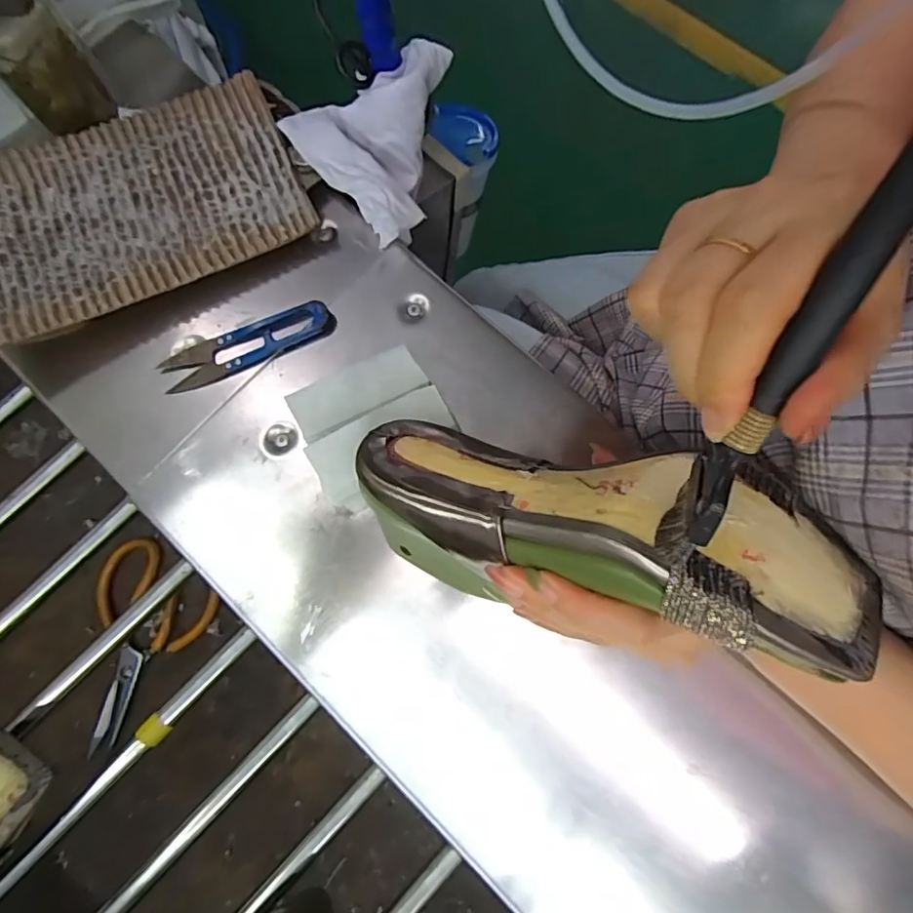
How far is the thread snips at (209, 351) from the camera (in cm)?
36.5
